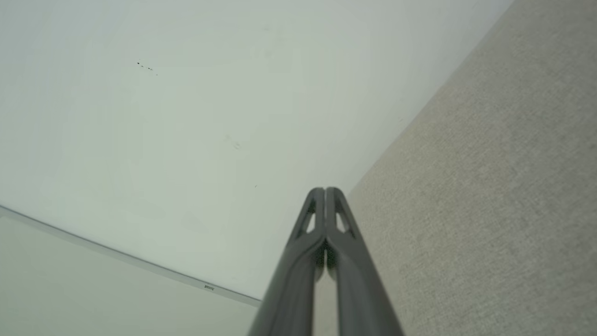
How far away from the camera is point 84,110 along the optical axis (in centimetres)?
76.9

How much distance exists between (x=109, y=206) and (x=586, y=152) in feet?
3.808

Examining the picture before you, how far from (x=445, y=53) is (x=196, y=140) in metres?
0.615

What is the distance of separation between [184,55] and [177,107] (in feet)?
0.431

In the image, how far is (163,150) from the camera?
796mm

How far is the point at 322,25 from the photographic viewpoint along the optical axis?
21.73 inches

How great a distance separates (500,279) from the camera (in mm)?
173

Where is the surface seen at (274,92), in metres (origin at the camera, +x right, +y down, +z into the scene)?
(-0.052, -0.169, 0.646)

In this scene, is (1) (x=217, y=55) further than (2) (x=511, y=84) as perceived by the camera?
Yes

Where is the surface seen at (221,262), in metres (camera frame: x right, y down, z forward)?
(-0.288, 0.352, 1.062)

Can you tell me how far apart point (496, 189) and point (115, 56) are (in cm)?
77.7

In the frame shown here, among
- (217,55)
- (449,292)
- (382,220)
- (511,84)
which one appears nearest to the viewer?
(449,292)

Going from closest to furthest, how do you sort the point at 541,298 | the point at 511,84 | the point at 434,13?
1. the point at 541,298
2. the point at 511,84
3. the point at 434,13

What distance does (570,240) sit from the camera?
0.471 ft

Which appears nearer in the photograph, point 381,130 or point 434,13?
point 434,13

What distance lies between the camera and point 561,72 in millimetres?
198

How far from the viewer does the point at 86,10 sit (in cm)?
62.1

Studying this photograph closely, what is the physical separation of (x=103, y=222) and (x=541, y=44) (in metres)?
1.222

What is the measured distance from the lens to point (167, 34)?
61.6 cm

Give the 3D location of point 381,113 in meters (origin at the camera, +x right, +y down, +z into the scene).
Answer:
(0.188, -0.126, 0.632)

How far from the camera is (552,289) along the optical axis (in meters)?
0.142

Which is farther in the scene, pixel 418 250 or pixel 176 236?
pixel 176 236

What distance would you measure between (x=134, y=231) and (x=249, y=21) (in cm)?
84.3
